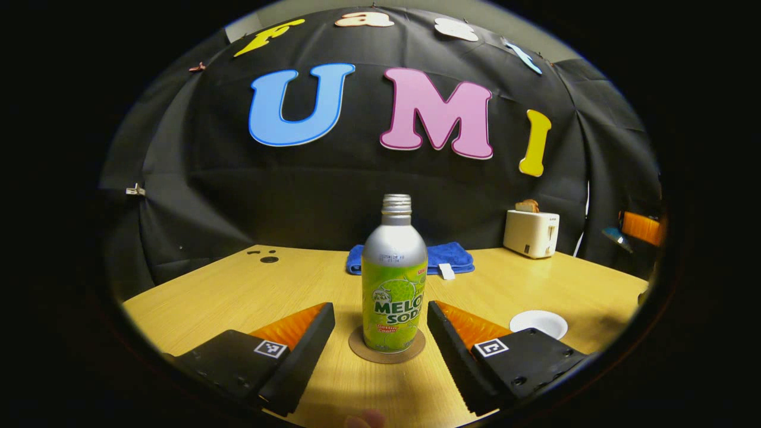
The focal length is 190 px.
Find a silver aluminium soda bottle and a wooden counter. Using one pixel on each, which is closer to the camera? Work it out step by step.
Silver aluminium soda bottle: at (394, 279), depth ≈ 14.3 cm
Wooden counter: at (238, 297), depth ≈ 24.1 cm
Depths: 14.3 < 24.1
Answer: silver aluminium soda bottle
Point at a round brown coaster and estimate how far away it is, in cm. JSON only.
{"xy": [386, 358], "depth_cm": 15.1}
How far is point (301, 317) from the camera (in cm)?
11.1
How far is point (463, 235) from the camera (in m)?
0.552
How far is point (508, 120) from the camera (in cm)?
45.9
